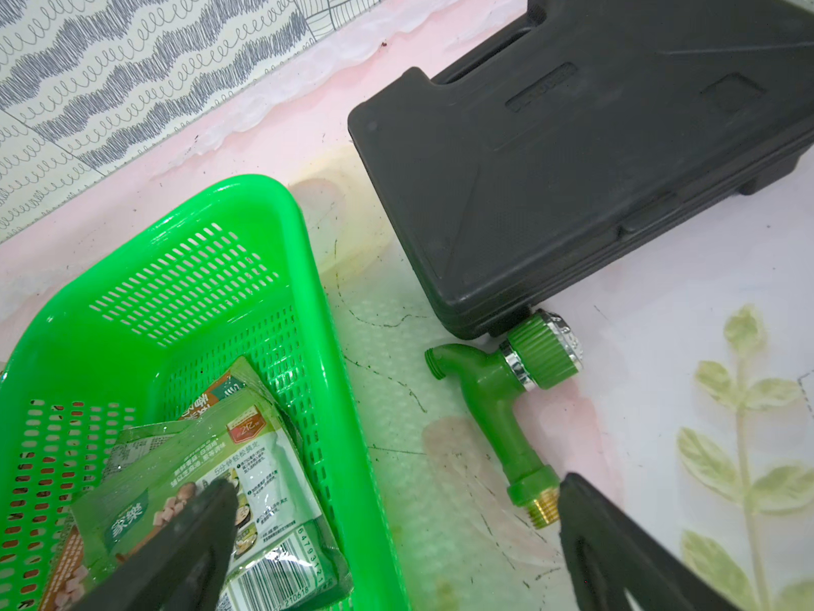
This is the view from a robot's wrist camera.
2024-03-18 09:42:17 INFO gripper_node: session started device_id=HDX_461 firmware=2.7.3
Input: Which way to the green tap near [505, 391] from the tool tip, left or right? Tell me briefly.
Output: Pretty sure it's right.
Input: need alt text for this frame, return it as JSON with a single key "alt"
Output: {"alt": "A green plastic tap lying beside a black plastic case and a green basket holding food packets"}
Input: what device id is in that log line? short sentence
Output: The device id is HDX_461.
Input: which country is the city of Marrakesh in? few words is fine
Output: It's in Morocco
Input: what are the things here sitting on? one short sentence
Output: They're on a light, shiny surface with a pink and green leaf and floral print.
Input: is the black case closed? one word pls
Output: Yes
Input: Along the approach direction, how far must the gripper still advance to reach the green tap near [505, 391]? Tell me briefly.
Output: About 3.6 inches, forward only.
